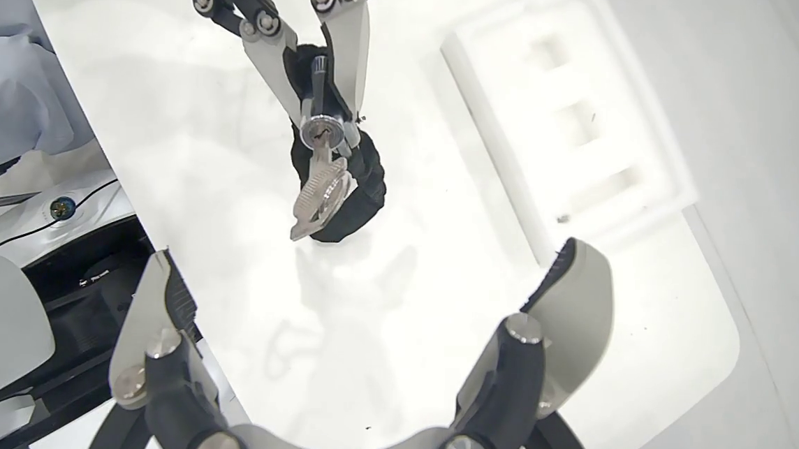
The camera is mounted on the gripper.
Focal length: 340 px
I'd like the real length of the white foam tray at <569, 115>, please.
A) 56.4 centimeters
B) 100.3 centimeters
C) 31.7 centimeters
C
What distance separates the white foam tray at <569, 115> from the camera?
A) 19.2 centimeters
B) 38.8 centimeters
B
